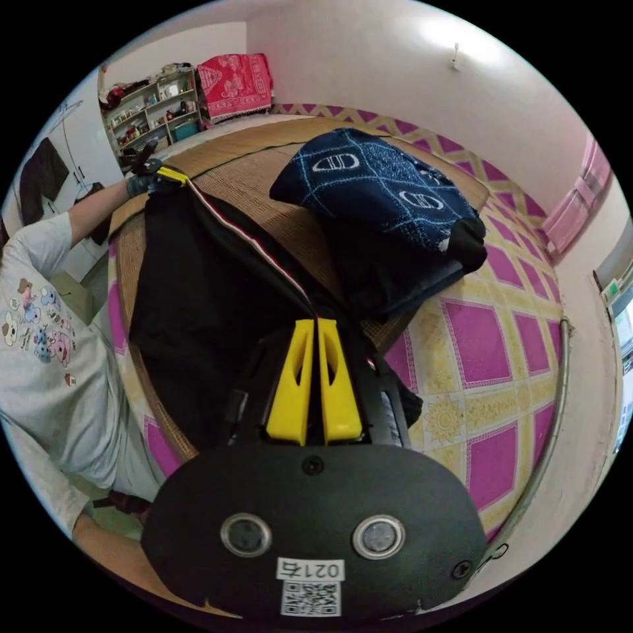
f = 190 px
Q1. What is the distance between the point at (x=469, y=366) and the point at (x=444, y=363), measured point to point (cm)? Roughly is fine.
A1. 7 cm

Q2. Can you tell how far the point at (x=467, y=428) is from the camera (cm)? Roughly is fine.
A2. 24 cm

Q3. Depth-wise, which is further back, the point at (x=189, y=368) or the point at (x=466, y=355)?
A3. The point at (x=466, y=355)

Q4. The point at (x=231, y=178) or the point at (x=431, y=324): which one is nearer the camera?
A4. The point at (x=431, y=324)

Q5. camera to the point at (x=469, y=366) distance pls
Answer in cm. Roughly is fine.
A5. 29 cm

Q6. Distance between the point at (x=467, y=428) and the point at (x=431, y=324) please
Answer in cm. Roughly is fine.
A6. 21 cm

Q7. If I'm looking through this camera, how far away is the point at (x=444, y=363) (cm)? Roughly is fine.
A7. 29 cm

